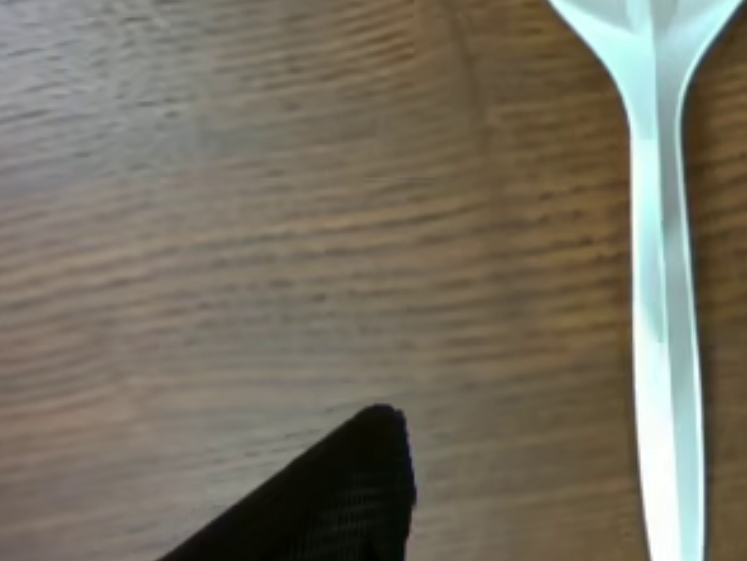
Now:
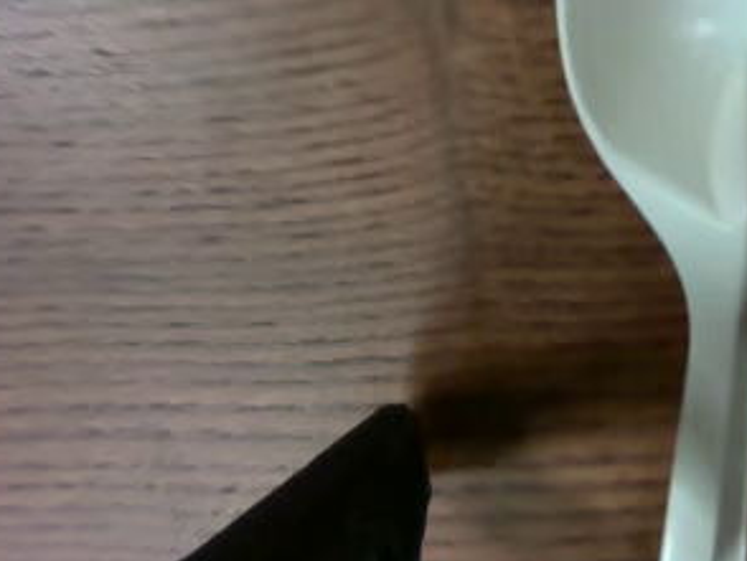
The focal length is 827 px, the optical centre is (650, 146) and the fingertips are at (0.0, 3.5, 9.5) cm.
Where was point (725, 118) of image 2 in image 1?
out of view
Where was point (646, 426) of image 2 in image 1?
[613, 213]
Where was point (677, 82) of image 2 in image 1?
out of view
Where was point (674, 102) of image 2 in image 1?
out of view
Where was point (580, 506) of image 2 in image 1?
[571, 280]
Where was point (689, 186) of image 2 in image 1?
[613, 15]
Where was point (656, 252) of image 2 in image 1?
[603, 76]
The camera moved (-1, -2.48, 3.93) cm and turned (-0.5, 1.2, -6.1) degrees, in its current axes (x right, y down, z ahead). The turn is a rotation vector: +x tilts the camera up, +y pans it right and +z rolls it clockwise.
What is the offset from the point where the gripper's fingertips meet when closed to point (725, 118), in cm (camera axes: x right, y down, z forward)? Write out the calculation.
Same point in image 1: out of view, so can't triangulate
Estimated depth ≈ 8.2 cm
Right of the camera = (x − centre x) × depth ÷ focal length = (725 − 650) × 8.2 ÷ 827 = 0.7 cm
Down from the camera = (y − centre y) × depth ÷ focal length = (118 − 146) × 8.2 ÷ 827 = -0.3 cm
From the fingertips = (right, down, depth) − fingertips = (0.7, -0.3, 8.2) − (0.0, 3.5, 9.5) = (0.7, -3.8, -1.3) cm
Is that point where the fingertips would close? no
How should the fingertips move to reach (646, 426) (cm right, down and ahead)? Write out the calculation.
Same point in image 1: (613, 213)
Lens distortion: small
Corrected for the turn = (613, 213) rotated by (0.5, -1.2, 6.1) degrees = (589, 201)
Parallax in y = 201 − 426 = -225 px
Pixels from centre = 201 − 146 = 55 px
Depth = (focal length × move down − pixels from centre × move ahead) ÷ parallax = (827 × (-2.48) − 55 × 3.93) ÷ (-225) = (-2050.96 − 216.15) ÷ (-225) = -2267.11 ÷ (-225) = 10.1 cm
Right of the camera = (x − centre x) × depth ÷ focal length = (646 − 650) × 10.1 ÷ 827 = 0.0 cm
Down from the camera = (y − centre y) × depth ÷ focal length = (426 − 146) × 10.1 ÷ 827 = 3.4 cm
From the fingertips = (right, down, depth) − fingertips = (0.0, 3.4, 10.1) − (0.0, 3.5, 9.5) = (0.0, -0.1, 0.6) cm
Is that point where the fingertips would close? maybe
